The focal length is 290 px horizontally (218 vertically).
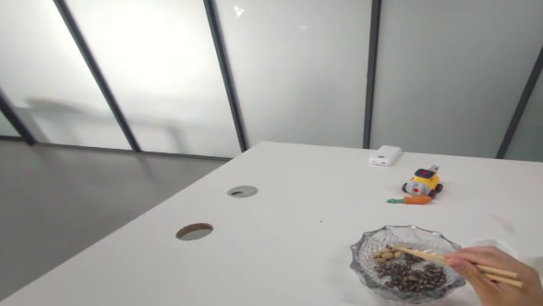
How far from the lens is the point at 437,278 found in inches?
13.98

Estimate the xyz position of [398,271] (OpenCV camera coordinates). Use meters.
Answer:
(0.190, 0.244, 0.388)

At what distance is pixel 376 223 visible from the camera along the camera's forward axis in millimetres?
548

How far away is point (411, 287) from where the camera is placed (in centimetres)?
35.2

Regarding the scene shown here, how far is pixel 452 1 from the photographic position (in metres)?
1.468

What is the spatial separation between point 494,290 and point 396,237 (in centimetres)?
22.2

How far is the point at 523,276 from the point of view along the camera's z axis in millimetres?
211

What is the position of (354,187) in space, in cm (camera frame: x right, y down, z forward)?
(20.4, 11.4, 69.5)

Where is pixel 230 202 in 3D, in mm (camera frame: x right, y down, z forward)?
(-85, 150, 707)

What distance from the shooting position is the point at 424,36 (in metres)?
1.611

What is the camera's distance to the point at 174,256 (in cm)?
53.4

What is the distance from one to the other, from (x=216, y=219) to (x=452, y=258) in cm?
48.0

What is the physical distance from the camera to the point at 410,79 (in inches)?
70.03

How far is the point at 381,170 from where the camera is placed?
0.770 metres
